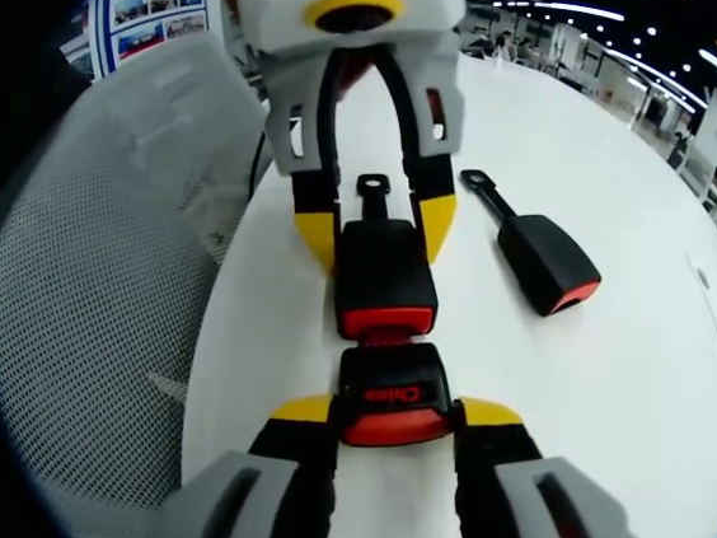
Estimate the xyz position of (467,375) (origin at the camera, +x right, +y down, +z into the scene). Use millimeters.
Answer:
(58, 57, 128)

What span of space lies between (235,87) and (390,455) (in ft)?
1.191

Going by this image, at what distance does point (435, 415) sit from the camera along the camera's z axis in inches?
3.77

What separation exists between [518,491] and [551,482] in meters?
0.011

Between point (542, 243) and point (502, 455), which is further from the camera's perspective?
point (542, 243)

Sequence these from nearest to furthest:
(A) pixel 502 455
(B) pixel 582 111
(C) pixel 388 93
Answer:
(A) pixel 502 455 → (C) pixel 388 93 → (B) pixel 582 111

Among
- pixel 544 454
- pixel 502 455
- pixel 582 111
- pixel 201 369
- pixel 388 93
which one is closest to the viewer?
pixel 502 455

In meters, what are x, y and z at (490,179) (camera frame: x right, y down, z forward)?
(0.121, -0.085, 0.221)

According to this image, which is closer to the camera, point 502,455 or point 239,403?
point 502,455

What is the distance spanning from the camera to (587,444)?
0.088 meters

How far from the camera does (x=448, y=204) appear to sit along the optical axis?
13.5cm

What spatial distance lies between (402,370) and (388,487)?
0.062 m

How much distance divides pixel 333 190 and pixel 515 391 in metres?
0.146

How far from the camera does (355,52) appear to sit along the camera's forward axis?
10.1cm

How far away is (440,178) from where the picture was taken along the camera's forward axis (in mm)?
127

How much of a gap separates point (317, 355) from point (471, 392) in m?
0.086

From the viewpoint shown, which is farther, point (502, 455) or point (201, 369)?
point (201, 369)

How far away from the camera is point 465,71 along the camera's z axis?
610 millimetres

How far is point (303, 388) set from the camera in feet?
0.429

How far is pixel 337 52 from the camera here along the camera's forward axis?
0.094 meters

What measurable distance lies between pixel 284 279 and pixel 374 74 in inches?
23.55

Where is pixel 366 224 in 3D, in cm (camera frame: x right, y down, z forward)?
(0.5, -2.8, 16.5)

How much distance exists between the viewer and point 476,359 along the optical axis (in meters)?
0.133
